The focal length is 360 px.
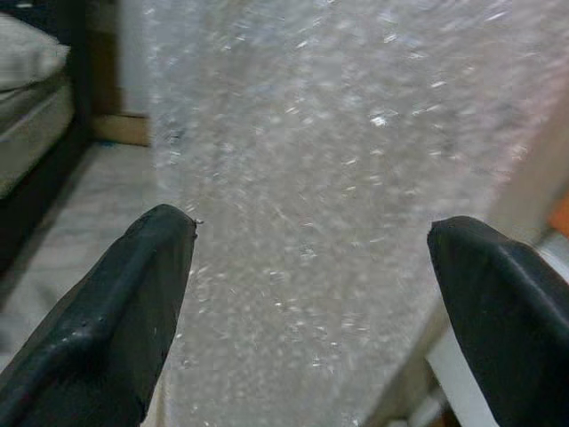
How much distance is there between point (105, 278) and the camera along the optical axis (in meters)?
0.063

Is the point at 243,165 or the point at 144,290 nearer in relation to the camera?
the point at 144,290

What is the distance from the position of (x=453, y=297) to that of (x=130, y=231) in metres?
0.078

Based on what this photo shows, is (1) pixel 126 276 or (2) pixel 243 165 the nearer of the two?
(1) pixel 126 276

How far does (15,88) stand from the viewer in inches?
37.82

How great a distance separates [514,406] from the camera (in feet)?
0.225

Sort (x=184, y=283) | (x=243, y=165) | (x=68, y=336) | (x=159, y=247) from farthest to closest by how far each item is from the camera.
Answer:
1. (x=243, y=165)
2. (x=184, y=283)
3. (x=159, y=247)
4. (x=68, y=336)

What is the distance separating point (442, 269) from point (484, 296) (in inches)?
0.77

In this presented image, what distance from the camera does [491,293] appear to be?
0.239 ft

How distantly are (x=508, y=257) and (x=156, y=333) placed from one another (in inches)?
2.82

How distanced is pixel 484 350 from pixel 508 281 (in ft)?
0.060

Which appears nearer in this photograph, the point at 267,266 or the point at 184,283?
the point at 184,283

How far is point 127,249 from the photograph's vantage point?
0.071m

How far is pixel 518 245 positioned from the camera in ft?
0.243

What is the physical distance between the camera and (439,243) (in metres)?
0.095

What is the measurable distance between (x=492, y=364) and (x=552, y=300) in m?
0.021

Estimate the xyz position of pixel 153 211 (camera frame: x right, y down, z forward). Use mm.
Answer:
(-34, 0, 93)

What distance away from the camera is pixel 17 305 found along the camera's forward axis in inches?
36.16

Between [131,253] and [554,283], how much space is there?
7.8 centimetres

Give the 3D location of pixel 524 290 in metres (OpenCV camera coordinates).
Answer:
(0.043, 0.014, 0.064)

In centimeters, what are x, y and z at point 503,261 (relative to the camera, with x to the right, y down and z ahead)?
(4.2, 1.0, 7.0)

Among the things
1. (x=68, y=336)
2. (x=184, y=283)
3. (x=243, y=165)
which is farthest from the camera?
(x=243, y=165)

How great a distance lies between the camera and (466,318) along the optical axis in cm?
8.3
